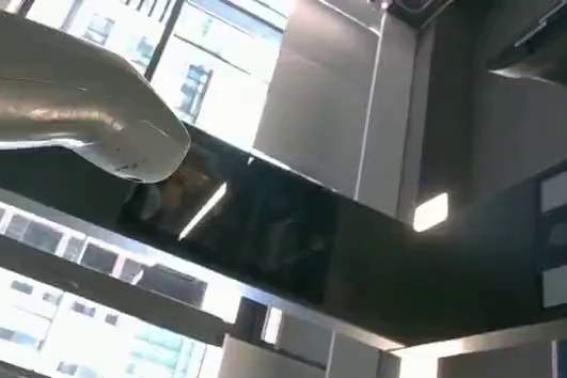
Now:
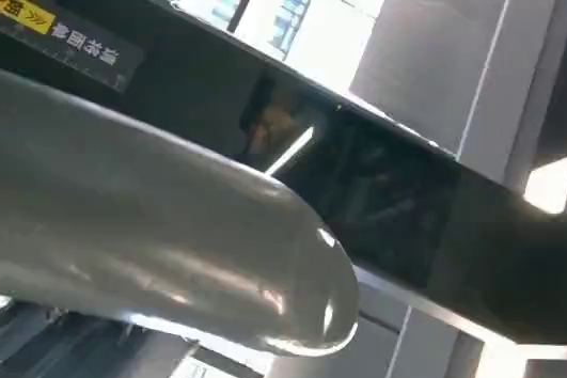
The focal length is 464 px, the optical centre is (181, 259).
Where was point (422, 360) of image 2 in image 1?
out of view
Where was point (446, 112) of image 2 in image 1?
[340, 162]
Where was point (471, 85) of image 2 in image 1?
[357, 138]
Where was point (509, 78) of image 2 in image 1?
[387, 131]
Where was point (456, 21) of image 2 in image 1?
[337, 85]
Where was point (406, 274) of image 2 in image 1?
[305, 293]
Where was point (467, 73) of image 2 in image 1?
[352, 127]
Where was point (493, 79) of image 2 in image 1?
[374, 132]
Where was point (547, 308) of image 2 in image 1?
[426, 311]
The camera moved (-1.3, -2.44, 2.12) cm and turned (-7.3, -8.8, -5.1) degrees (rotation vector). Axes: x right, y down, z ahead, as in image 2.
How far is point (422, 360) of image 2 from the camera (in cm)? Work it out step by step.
In image 1: out of view, so can't triangulate
Depth by eye ≈ 266.6 cm
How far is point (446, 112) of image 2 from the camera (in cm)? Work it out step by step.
In image 1: (340, 162)
Lens distortion: small
Without the rotation = (340, 162) rotated by (7.3, 8.8, 5.1) degrees = (444, 109)
Parallax in y = 109 − 112 = -3 px, too small to triangulate
Depth by eye ≈ 333.3 cm
